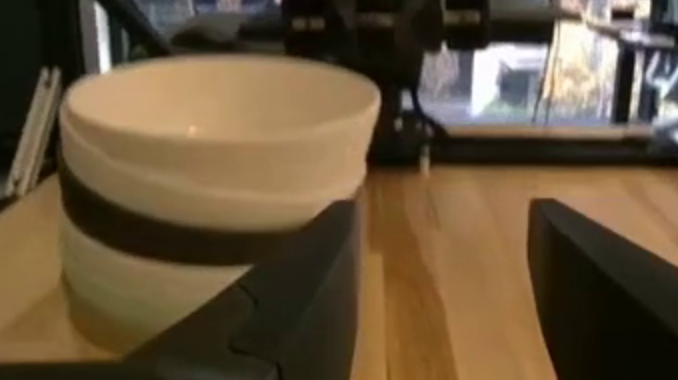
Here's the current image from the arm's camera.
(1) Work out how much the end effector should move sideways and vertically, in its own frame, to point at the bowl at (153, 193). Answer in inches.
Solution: left: 4.2 in, down: 2.6 in
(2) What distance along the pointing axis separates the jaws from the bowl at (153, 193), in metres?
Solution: about 0.140 m
